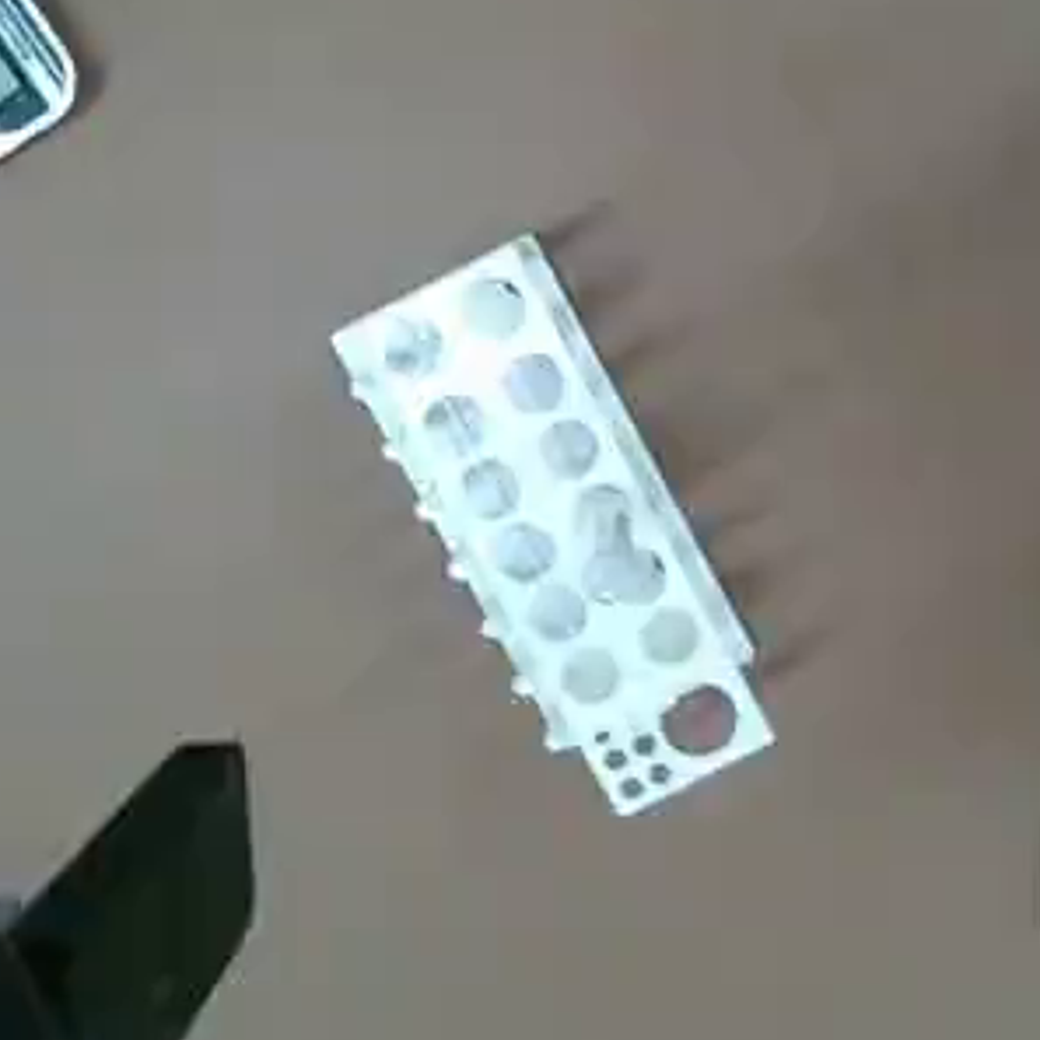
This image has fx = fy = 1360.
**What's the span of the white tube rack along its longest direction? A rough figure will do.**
22 cm

